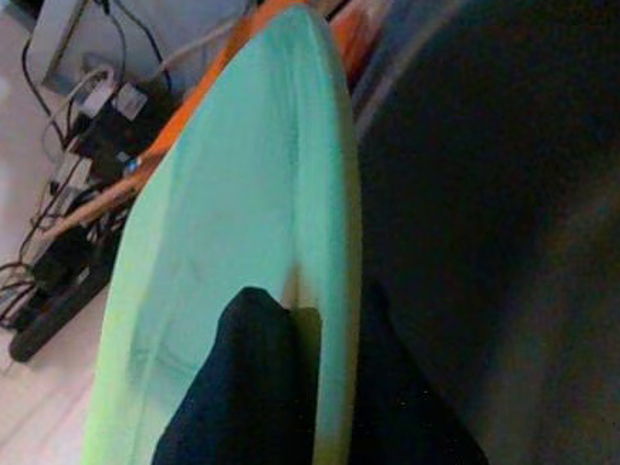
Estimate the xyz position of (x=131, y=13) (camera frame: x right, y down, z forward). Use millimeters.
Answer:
(-212, -259, 667)

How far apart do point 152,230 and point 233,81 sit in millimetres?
79

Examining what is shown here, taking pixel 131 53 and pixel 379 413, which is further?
pixel 131 53

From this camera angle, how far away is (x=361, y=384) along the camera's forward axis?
0.223ft

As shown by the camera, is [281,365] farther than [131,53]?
No

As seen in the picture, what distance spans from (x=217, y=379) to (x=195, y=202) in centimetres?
13.3

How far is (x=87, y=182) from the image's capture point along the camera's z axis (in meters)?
0.751

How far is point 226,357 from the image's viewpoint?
0.230ft

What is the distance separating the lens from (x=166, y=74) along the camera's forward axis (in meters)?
0.737

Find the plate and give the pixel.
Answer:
(231,260)

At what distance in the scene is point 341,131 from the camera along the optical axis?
0.087 metres

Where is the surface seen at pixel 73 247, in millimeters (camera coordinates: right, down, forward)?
(-271, 17, 626)

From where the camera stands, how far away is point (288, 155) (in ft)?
0.428

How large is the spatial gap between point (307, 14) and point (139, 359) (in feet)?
0.437

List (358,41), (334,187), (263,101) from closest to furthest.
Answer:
(334,187), (263,101), (358,41)

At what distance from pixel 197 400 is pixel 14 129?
34.97 inches

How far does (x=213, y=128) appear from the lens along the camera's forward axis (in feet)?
0.619

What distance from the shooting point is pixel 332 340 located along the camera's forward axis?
0.070 meters
